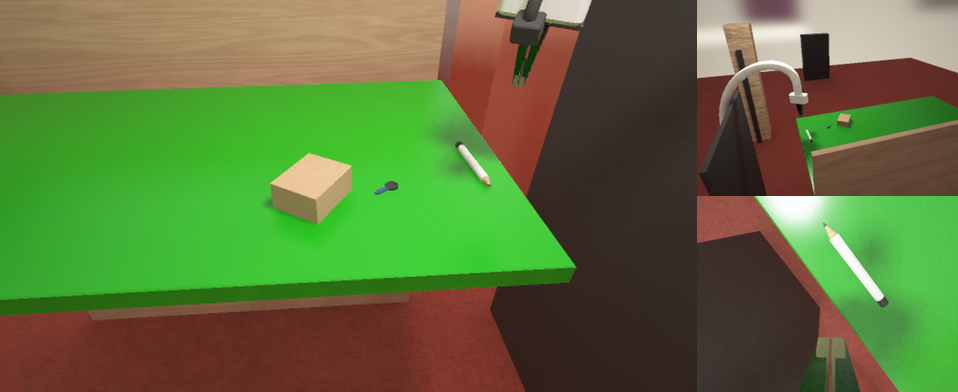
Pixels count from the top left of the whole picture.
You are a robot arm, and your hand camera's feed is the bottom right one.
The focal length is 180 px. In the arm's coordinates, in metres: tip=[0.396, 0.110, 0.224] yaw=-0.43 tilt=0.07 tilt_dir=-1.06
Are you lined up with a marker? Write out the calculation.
Marker: pixel (856, 266)
Spot straight below the gripper: (827, 273)
Error right in the image ≈ 0.033 m
Error up in the image ≈ 0.013 m
Image right, in the arm's axes = (cos(yaw), sin(yaw)) = (cos(-0.43), sin(-0.43)) = (0.909, -0.417)
Image up, in the arm's axes = (-sin(yaw), cos(yaw)) = (0.417, 0.909)
Move = error right × image right + error up × image up = 0.033 × (0.909, -0.417) + 0.013 × (0.417, 0.909) = (0.035, -0.002) m
Target = tip + move = (0.396, 0.110) + (0.035, -0.002) = (0.431, 0.108) m
Distance to move = √(0.035² + (-0.002)²) = 0.035 m
Lined up (within 0.02 m)? 0.035 ≥ 0.02, so no
